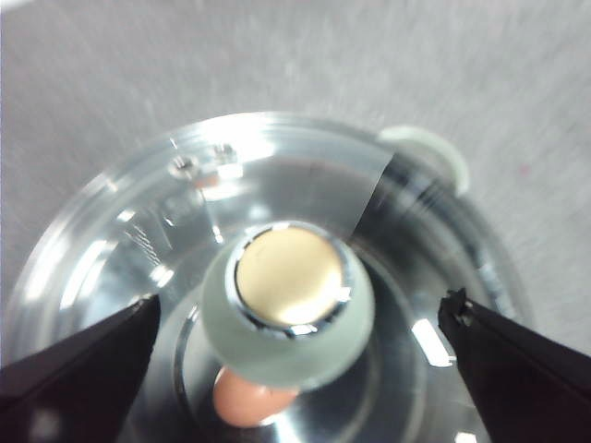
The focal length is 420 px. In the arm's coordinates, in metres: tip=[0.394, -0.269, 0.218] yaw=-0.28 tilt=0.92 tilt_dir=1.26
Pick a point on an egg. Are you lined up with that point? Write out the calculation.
Egg: pixel (243, 403)
Where the gripper would land if it went straight down: (300, 326)
Offset right in the image ~ -0.028 m
Offset up in the image ~ -0.008 m
Image right, in the arm's axes = (cos(yaw), sin(yaw)) = (cos(-0.28), sin(-0.28)) = (0.961, -0.276)
Image up, in the arm's axes = (-sin(yaw), cos(yaw)) = (0.276, 0.961)
Move = offset right * image right + offset up * image up = -0.028 * (0.961, -0.276) + (-0.008) * (0.276, 0.961) = (-0.029, 0.000) m
Target = tip + move = (0.394, -0.269) + (-0.029, 0.000) = (0.365, -0.269) m
Distance to move = sqrt((-0.029)**2 + 0.000**2) = 0.029 m
Lined up (within 0.02 m)? 0.029 >= 0.02, so no
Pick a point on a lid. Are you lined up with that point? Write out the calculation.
Lid: pixel (144, 230)
Where the gripper would land if it went straight down: (300, 326)
Offset right in the image ~ -0.081 m
Offset up in the image ~ 0.069 m
Image right, in the arm's axes = (cos(yaw), sin(yaw)) = (cos(-0.28), sin(-0.28)) = (0.961, -0.276)
Image up, in the arm's axes = (-sin(yaw), cos(yaw)) = (0.276, 0.961)
Move = offset right * image right + offset up * image up = -0.081 * (0.961, -0.276) + 0.069 * (0.276, 0.961) = (-0.059, 0.089) m
Target = tip + move = (0.394, -0.269) + (-0.059, 0.089) = (0.335, -0.180) m
Distance to move = sqrt((-0.059)**2 + 0.089**2) = 0.107 m
Lined up (within 0.02 m)? 0.107 >= 0.02, so no
